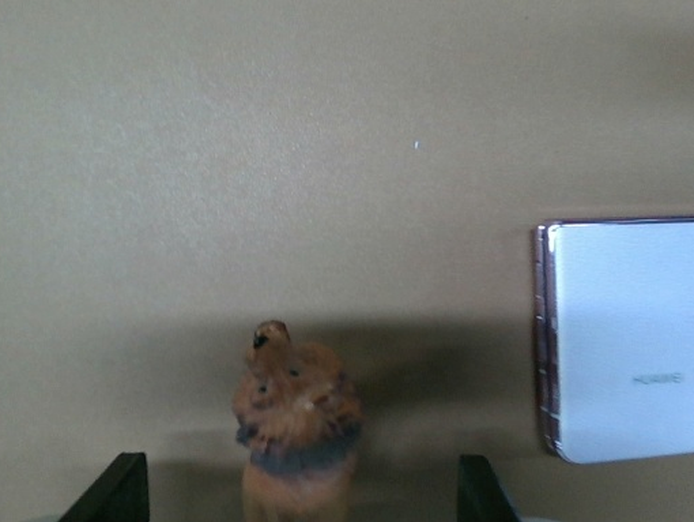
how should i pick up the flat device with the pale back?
grip it gently by its edges so you don't scratch the surface or let it slip.
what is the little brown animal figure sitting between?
the two dark gripper fingers
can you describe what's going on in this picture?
a small orange-brown animal figurine with a dark band around it is at the bottom of the view, between two dark gripper fingers. off to the right there's a pale, shiny flat device with a metallic edge, partly cut off by the frame. the plain tan surface behind them is mostly empty, with soft shadows around the figurine.
Distance of the lion statue at <294, 446> from the lens (metres)? Number only.
0.129
please estimate depth for the spot at pixel <468, 63>
Answer in metres. Number only.
0.195
How far back from the lens is the spot at pixel <246, 194> (metres)? Number only.
0.188
